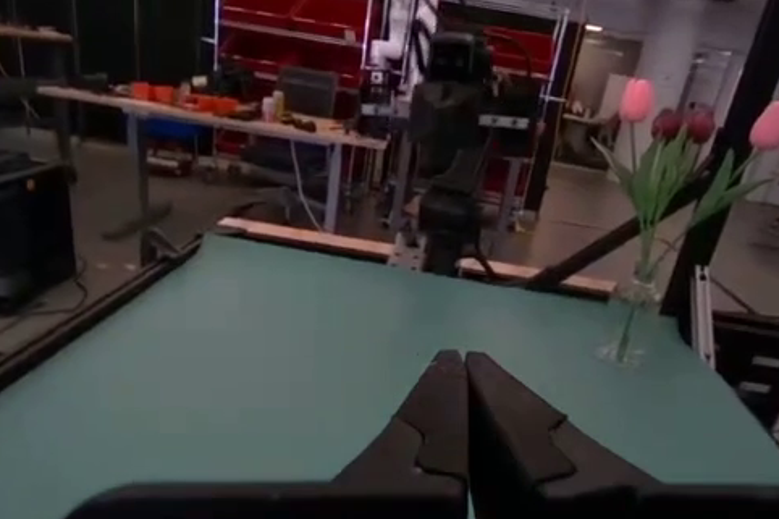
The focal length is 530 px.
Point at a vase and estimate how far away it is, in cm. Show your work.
Location: (632, 311)
Opposite edges: (619, 363), (642, 269)
Size in pixels = sqrt((642 - 619)^2 + (363 - 269)^2) = 97 px
Real size: about 12.2 cm
Distance = focal length * real size / size in pixels = 530 * 12.2 / 97 = 66.7 cm
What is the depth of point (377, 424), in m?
0.478
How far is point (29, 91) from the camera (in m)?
3.293
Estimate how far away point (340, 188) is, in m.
3.303
